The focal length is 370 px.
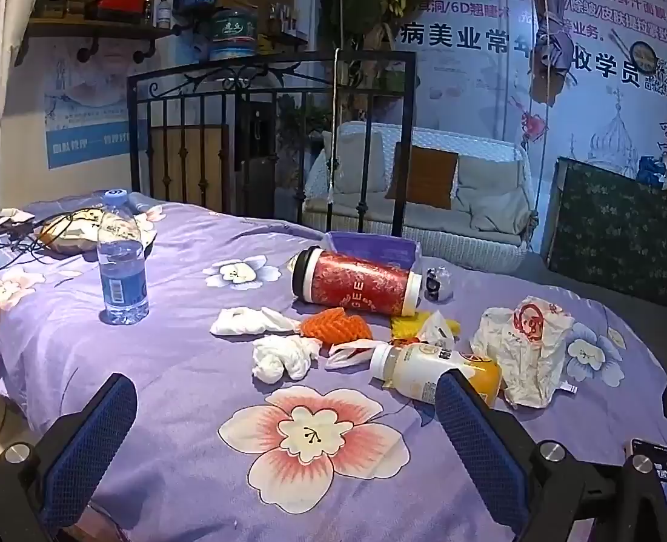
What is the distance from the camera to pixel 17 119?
92.2 centimetres

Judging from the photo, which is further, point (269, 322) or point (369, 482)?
point (269, 322)

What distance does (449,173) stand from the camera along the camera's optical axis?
74.79 inches

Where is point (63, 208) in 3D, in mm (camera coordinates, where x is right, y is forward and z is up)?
(-854, 949, 204)

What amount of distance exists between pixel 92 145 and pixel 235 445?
153.9cm

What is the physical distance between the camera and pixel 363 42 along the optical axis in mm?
2053

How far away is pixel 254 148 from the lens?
176.5 centimetres

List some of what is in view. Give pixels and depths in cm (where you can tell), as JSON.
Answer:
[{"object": "purple floral bedspread", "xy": [165, 397], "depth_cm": 32.5}, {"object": "orange foam net", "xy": [338, 327]}, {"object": "purple tissue pack", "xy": [371, 248], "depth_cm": 58.9}, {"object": "red patterned cup", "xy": [356, 282], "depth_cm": 50.7}]

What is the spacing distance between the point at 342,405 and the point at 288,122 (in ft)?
8.015

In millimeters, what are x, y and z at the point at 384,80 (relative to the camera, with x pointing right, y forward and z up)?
(403, 2450, 1381)

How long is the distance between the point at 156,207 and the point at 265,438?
31.69 inches

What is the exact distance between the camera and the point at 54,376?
13.62 inches

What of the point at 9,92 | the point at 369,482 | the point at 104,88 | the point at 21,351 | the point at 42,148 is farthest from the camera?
the point at 104,88

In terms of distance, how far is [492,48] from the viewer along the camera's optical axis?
2135mm

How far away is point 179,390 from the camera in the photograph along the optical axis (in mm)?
337

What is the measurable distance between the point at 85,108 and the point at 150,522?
157.9 centimetres

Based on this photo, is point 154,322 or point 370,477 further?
point 154,322

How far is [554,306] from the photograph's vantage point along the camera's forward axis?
0.391 meters
